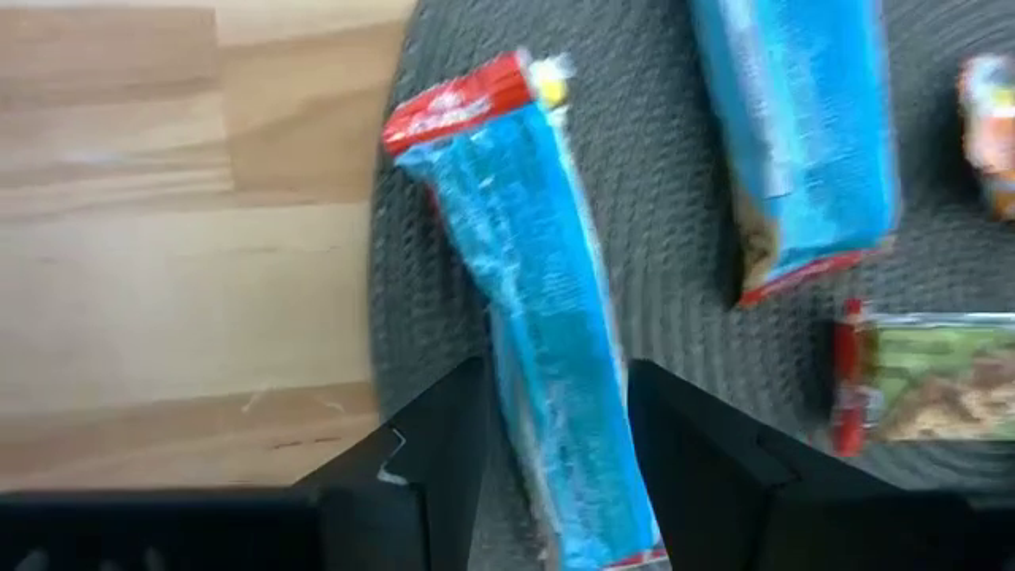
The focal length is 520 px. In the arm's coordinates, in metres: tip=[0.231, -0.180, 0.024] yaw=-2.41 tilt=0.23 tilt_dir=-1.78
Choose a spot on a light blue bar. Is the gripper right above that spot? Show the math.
Light blue bar: at (532, 318)
Spot straight below the gripper: (555, 374)
Error right in the picture: about -0.006 m
Error up in the picture: about 0.013 m
Picture right, in the arm's axes = (cos(yaw), sin(yaw)) = (cos(-2.41), sin(-2.41)) = (-0.744, -0.668)
Picture up, in the arm's axes = (-sin(yaw), cos(yaw)) = (0.668, -0.744)
Move = error right * picture right + error up * picture up = -0.006 * (-0.744, -0.668) + 0.013 * (0.668, -0.744) = (0.013, -0.006) m
New position = tip + move = (0.231, -0.180) + (0.013, -0.006) = (0.244, -0.186) m
Distance to move = sqrt(0.013^2 + (-0.006)^2) = 0.014 m
Lined up (within 0.02 m)? 0.014 < 0.02, so yes
